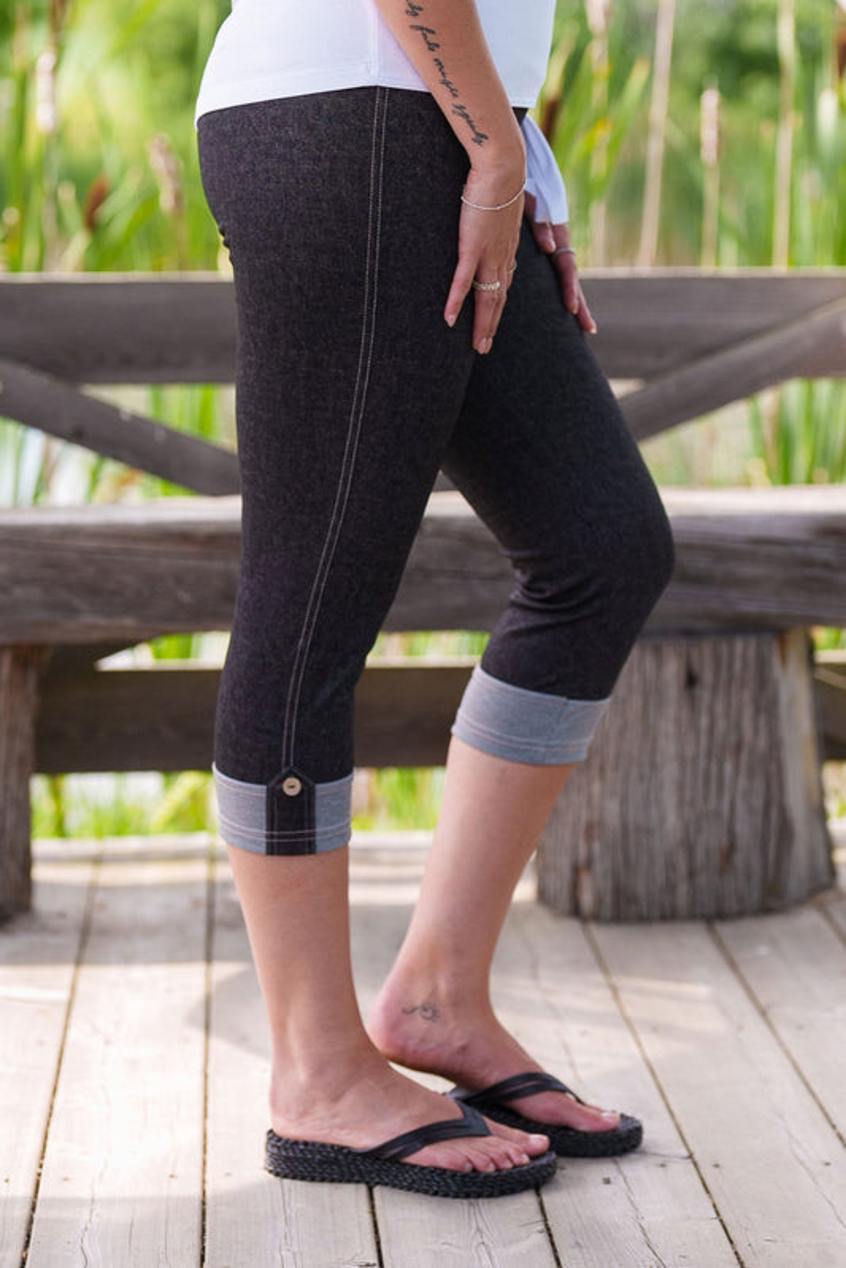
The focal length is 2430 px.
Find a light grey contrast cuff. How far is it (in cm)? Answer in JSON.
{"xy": [526, 722], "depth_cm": 215.7}
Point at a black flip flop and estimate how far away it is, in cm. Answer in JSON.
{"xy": [405, 1171], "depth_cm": 210.3}
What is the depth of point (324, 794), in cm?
205.2
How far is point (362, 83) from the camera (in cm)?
190.8
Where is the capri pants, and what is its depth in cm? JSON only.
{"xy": [383, 456], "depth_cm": 198.5}
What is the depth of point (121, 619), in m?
2.735
